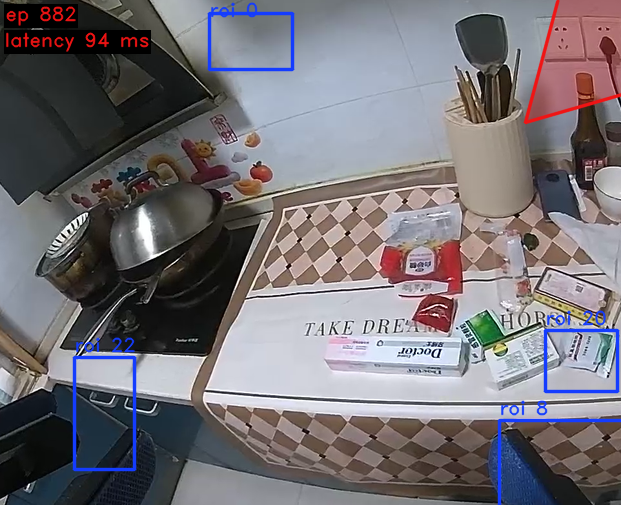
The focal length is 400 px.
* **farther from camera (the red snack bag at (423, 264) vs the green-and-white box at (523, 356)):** The red snack bag.
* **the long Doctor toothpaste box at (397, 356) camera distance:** 56.9 cm.
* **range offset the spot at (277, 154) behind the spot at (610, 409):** 61.3 cm.
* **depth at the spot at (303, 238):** 95.3 cm.
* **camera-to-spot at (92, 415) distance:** 116.3 cm.
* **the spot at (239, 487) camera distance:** 135.6 cm.
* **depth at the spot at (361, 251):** 83.1 cm.
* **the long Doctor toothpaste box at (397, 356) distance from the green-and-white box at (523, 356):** 18.8 cm.
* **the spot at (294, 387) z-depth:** 64.4 cm.
